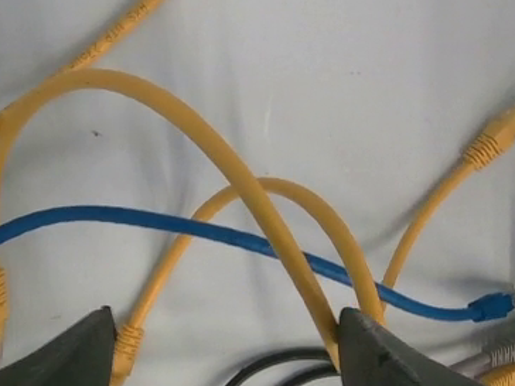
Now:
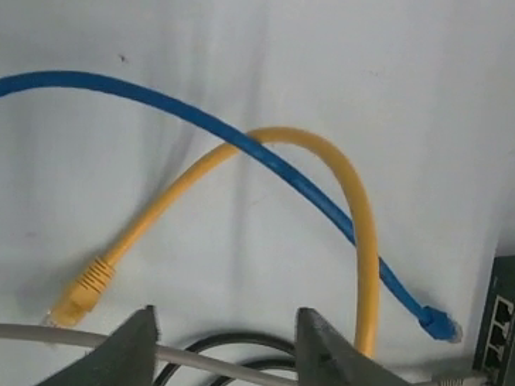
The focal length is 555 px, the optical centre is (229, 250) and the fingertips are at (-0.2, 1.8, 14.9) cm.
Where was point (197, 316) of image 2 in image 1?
[233, 348]
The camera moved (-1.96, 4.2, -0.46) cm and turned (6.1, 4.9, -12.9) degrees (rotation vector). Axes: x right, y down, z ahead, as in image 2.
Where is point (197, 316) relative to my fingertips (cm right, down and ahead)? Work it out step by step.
In image 1: (233, 348)
Lens distortion: small
Without the rotation = (233, 348) rotated by (-6.1, -4.9, 12.9) degrees = (156, 403)
Shift in y = 403 - 316 = 87 px
Pixels from centre = 403 - 250 = 153 px
Depth = (focal length * move down - pixels from centre * move ahead) / shift = (555 * 4.2 - 153 * (-0.46)) / 87 = (2331 - (-70.38)) / 87 = 2401.38 / 87 = 27.6 cm
Right of the camera = (x - centre x) * depth / focal length = (197 - 229) * 27.6 / 555 = -1.6 cm
Down from the camera = (y - centre y) * depth / focal length = (316 - 250) * 27.6 / 555 = 3.3 cm
From the fingertips = (right, down, depth) - fingertips = (-1.6, 3.3, 27.6) - (-0.2, 1.8, 14.9) = (-1.4, 1.5, 12.7) cm
Is that point where the fingertips would close? no
